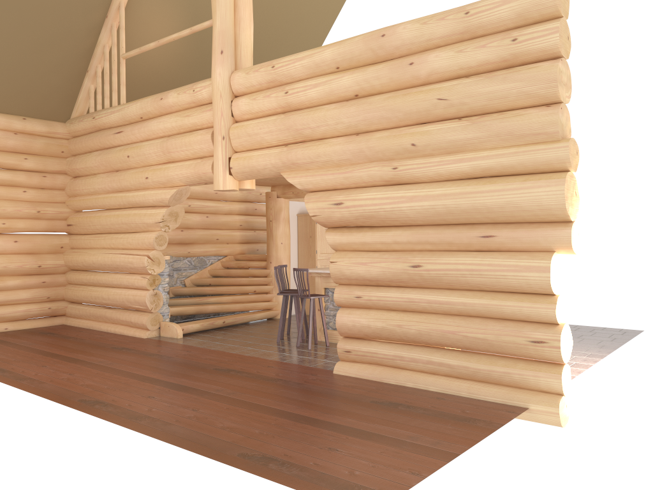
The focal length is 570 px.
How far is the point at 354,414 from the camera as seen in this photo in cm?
576

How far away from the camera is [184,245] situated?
1267cm

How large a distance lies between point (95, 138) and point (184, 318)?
4280mm

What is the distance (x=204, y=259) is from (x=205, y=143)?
437 cm

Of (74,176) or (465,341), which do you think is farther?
(74,176)

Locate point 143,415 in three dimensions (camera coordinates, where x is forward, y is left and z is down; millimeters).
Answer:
(5792, 1871, 1747)

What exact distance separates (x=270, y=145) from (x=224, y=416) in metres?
4.30

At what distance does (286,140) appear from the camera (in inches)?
326

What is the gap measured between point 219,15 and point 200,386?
5753mm

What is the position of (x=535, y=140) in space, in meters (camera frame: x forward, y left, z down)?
(5.99, -2.21, -1.11)

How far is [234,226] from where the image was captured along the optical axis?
540 inches

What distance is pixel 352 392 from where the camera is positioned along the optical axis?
21.7 ft

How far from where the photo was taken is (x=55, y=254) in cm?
1227

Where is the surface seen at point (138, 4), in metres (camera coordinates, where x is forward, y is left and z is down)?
(11.65, 3.87, -4.96)

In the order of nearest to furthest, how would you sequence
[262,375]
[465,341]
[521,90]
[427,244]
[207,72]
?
[521,90], [465,341], [427,244], [262,375], [207,72]

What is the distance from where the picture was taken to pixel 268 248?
1305cm

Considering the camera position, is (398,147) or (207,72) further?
(207,72)

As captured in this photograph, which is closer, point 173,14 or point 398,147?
point 398,147

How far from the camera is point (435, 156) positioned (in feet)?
22.1

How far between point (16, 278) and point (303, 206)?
252 inches

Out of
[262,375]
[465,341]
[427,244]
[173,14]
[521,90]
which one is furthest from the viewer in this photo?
[173,14]

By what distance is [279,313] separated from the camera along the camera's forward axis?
12.9m

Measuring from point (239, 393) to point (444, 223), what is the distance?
123 inches
